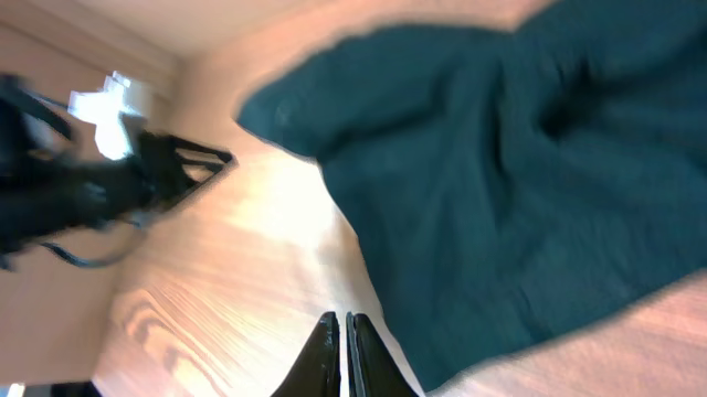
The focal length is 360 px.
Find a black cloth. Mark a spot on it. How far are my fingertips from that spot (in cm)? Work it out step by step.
Where the fingertips would meet: pixel (349, 328), depth: about 9.5 cm
Black cloth: pixel (506, 145), depth: about 31.9 cm
Ahead = object depth - fingertip depth = 31.9 - 9.5 = 22.4 cm
Right of the fingertips: about 14.0 cm
Down from the fingertips: about -8.2 cm
Total distance = sqrt(ahead^2 + right^2 + down^2) = sqrt(22.4^2 + 14.0^2 + (-8.2)^2) = 27.7 cm
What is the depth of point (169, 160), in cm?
31.9
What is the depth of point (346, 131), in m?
0.398
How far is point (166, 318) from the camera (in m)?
0.657
